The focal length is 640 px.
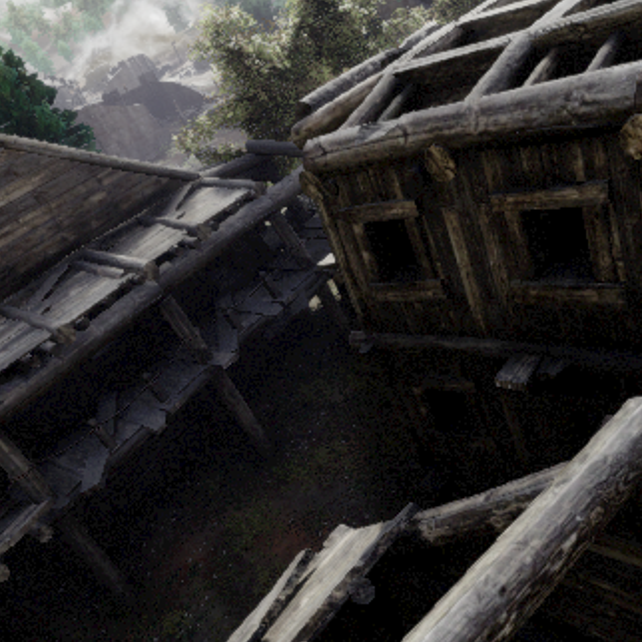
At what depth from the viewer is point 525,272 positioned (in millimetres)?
7283

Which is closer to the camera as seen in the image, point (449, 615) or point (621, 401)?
point (449, 615)

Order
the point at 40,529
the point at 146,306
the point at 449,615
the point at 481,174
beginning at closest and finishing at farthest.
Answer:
the point at 449,615 → the point at 481,174 → the point at 40,529 → the point at 146,306

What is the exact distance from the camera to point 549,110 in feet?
19.9

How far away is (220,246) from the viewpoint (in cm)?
1616

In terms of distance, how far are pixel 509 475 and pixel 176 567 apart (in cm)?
878

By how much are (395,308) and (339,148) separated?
2.36 metres

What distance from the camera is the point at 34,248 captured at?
15.6 m

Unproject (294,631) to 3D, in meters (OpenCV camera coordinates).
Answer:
(-0.25, 3.08, 6.16)

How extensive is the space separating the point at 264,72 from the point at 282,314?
756cm

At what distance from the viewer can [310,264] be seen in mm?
17966

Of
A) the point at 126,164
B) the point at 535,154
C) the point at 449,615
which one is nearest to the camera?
the point at 449,615

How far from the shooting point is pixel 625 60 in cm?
733

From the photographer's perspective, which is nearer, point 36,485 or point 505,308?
point 505,308

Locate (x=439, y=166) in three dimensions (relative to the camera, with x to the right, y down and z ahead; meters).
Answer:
(1.37, -1.72, 7.26)

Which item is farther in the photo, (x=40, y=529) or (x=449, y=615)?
(x=40, y=529)

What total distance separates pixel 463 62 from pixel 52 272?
1082 centimetres

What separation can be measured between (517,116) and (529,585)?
4569 millimetres

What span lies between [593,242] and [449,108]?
6.88 ft

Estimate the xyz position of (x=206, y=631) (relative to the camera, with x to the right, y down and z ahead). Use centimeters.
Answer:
(-236, 655, 1324)

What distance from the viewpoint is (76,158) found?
16.2m

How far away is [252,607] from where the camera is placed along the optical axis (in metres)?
13.4

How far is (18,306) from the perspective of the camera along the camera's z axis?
48.9 ft
